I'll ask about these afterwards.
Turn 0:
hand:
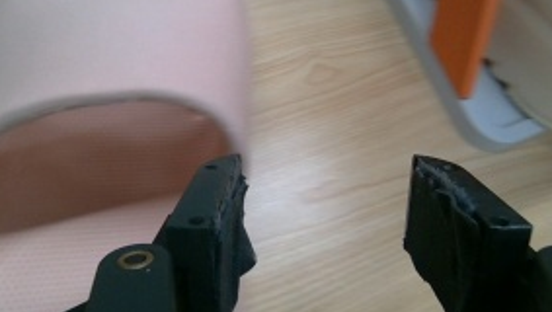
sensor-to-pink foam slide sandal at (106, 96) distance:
4.4in
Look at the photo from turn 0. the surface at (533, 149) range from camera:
9.4in
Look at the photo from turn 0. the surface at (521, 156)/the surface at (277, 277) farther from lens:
The surface at (521, 156)
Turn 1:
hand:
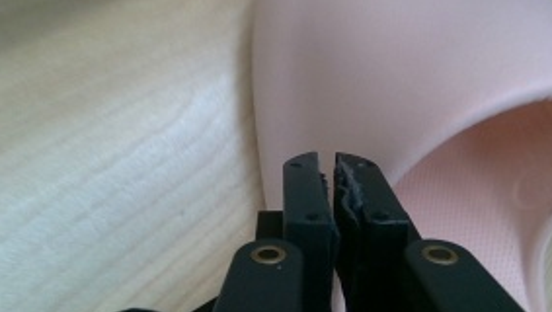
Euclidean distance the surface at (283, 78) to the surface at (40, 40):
3.2in
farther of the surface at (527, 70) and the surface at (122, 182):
The surface at (122, 182)
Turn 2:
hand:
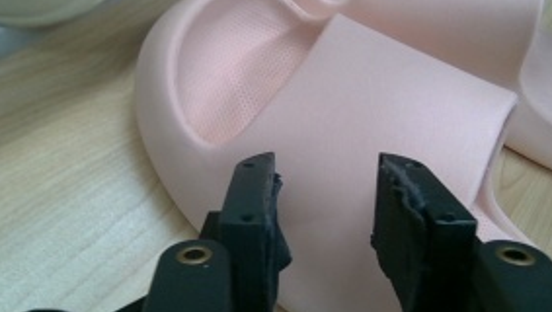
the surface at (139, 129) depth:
7.1in
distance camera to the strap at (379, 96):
5.6in
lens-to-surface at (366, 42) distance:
6.2in
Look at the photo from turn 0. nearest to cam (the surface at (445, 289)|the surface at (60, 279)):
The surface at (445, 289)
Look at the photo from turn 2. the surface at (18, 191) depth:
6.0in
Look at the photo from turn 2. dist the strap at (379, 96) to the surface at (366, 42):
1.1in
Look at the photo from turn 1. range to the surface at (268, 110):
6.0in
